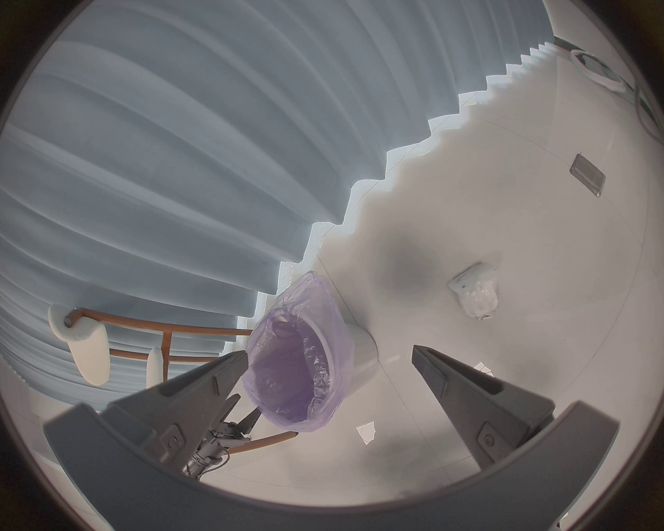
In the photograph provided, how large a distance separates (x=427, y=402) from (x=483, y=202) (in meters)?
0.511

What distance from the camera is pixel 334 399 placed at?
218 mm

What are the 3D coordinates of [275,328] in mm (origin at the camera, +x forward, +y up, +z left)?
(341, -125, 113)

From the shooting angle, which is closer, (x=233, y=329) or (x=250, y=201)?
(x=250, y=201)

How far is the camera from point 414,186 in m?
0.496

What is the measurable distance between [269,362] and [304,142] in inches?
22.05

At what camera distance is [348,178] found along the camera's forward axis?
0.576 m

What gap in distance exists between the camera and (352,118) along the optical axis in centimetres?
35.8

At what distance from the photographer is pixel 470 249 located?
365 mm

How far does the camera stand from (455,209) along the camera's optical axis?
0.405 meters

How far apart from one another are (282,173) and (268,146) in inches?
2.77

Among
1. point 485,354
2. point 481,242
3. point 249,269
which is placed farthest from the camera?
point 249,269

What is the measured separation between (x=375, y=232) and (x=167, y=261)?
0.617m

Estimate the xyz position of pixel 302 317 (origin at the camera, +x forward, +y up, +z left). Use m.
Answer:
(0.290, -0.086, 0.049)

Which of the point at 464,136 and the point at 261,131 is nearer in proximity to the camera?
the point at 261,131

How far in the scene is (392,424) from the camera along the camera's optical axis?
344mm

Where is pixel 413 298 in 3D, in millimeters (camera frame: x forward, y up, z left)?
(421, -79, -204)

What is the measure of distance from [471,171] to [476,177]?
0.083ft

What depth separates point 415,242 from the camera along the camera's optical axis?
456 millimetres

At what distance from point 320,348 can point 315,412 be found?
10.1 cm

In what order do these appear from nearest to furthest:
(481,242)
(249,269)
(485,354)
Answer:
(485,354), (481,242), (249,269)

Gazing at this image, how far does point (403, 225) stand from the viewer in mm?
490

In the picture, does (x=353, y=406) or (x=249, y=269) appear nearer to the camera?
(x=353, y=406)
